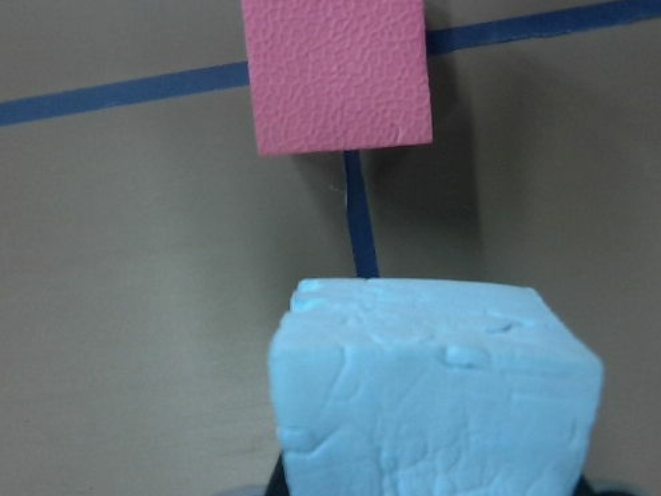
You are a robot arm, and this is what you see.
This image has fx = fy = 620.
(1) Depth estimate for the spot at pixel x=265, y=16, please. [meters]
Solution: 0.200 m, roughly.
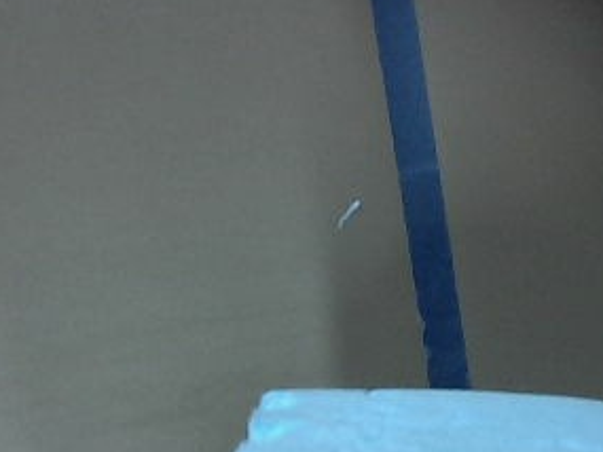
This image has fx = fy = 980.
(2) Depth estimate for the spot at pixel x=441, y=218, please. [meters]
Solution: 0.235 m, roughly.
